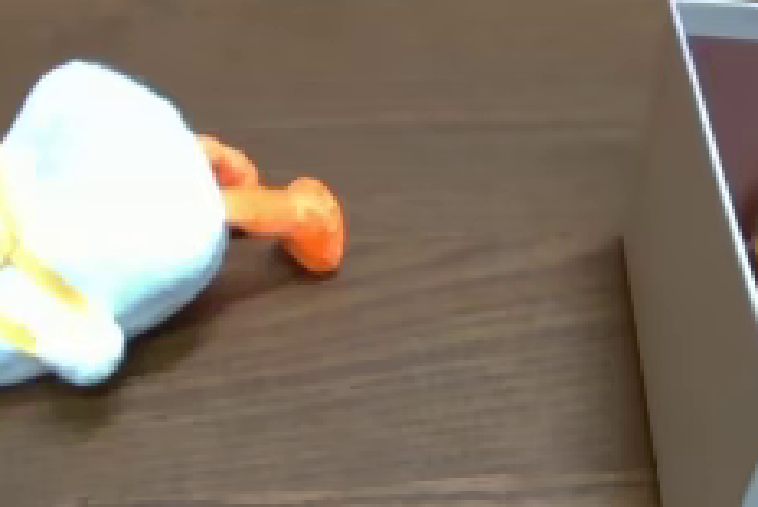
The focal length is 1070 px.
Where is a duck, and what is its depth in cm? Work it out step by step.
Position in the image: (57, 253)
Edges: (3, 139), (114, 372)
Span in pixels = √((114 − 3)² + (372 − 139)²) = 258 px
Real span ≈ 7.6 cm
Distance = focal length × real span ÷ span in pixels = 1070 × 7.6 ÷ 258 = 31.5 cm
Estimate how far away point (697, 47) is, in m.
0.338
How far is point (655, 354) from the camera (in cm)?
32.7
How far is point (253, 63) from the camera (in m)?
0.500
